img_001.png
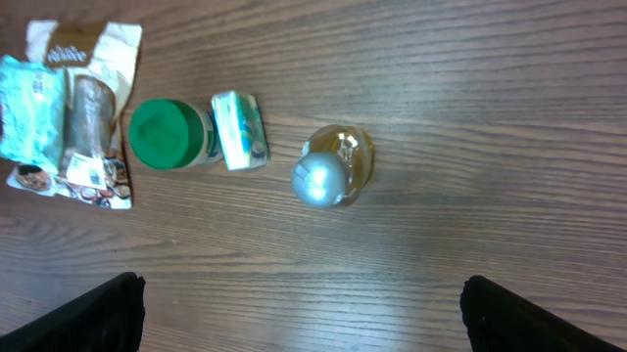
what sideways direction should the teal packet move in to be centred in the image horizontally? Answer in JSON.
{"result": "right"}

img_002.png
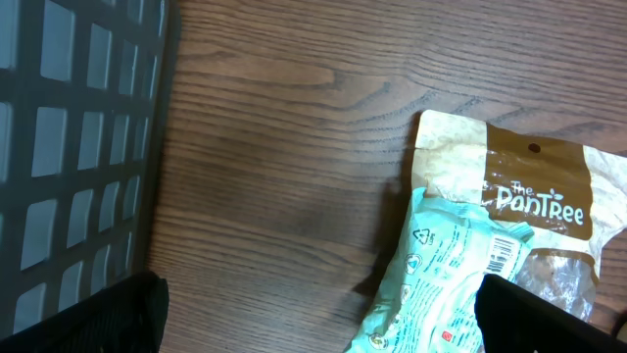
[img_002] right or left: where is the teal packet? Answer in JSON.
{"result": "right"}

